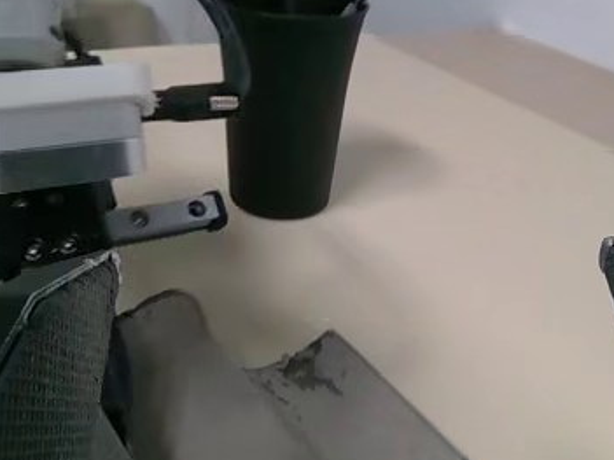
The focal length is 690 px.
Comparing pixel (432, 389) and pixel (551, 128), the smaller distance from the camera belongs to pixel (432, 389).
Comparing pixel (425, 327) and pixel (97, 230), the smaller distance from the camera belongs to pixel (97, 230).
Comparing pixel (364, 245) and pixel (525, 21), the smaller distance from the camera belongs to pixel (364, 245).
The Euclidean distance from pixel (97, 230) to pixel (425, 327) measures 6 inches.
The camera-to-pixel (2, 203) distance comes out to 8 inches.
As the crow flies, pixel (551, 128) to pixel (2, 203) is 18 inches.
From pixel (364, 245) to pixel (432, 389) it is 4 inches.
